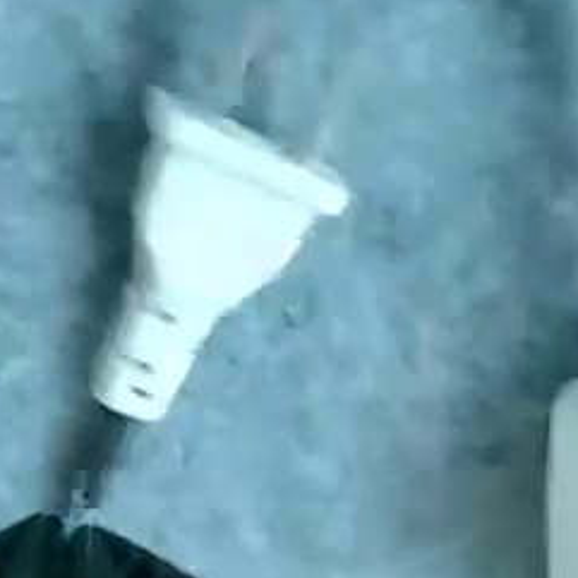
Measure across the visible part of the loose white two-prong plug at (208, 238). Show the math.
True size ≈ 3.9 cm
Edges: (131, 417), (254, 133)
Apparent size = √((254 − 131)² + (417 − 133)²) = 309 px
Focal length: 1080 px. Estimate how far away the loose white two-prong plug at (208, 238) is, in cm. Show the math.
Depth = focal length × true size / apparent size = 1080 × 3.9 / 309 = 13.6 cm
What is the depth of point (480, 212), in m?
0.135
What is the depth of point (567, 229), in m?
0.136
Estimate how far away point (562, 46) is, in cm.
13.0
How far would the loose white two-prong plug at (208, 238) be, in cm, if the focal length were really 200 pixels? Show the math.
Depth = focal length × true size / apparent size = 200 × 3.9 / 309 = 2.5 cm
